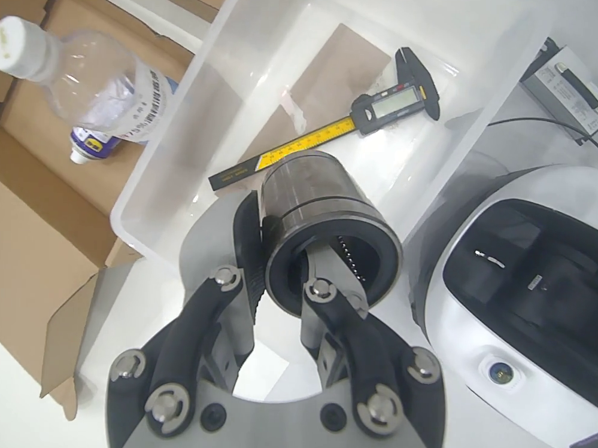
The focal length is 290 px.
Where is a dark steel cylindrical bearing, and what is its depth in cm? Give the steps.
Position in the image: (312, 201)
Opposite edges: (263, 239), (385, 221)
Span in the image = √((385 − 263)² + (239 − 221)²) = 123 px
Physical span ≈ 4.4 cm
Distance = focal length × physical span / span in the image = 290 × 4.4 / 123 = 10.4 cm
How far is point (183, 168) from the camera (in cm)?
26.7
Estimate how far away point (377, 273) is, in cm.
10.8
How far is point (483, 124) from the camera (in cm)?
17.4
